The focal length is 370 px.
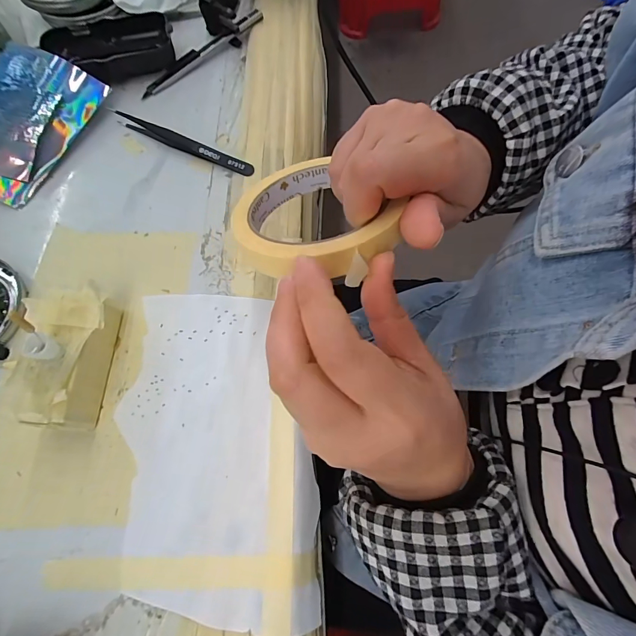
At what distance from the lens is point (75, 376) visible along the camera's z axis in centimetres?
20.9

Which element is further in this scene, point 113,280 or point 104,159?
point 104,159

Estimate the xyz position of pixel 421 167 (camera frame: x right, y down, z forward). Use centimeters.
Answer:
(4.6, -6.7, 16.5)

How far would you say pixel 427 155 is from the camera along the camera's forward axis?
0.165 meters

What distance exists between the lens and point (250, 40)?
0.341 metres

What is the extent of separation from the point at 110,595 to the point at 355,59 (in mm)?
1838

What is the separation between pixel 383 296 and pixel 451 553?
117 mm

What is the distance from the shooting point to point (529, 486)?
17.8 cm

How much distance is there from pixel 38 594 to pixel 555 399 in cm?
28.7

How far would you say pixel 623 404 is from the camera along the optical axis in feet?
0.490

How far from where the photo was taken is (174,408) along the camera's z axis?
23.1 centimetres

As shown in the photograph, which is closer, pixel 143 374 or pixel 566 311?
pixel 566 311

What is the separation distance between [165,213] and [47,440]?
0.564 feet

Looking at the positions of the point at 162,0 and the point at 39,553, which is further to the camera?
the point at 162,0

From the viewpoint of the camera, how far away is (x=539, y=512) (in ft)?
0.559

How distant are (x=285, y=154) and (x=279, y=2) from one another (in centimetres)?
19.0

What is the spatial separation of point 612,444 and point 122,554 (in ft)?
0.810

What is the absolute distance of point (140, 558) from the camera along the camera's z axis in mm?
205

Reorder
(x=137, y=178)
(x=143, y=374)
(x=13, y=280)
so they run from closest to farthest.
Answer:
(x=143, y=374), (x=13, y=280), (x=137, y=178)

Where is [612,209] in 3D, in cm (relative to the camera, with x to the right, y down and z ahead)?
(13.3, -4.9, 16.7)

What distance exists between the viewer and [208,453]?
22.2 cm

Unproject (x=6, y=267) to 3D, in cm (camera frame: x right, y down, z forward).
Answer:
(-22.5, -3.7, 26.7)

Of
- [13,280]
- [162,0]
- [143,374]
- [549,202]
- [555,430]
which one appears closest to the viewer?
[555,430]
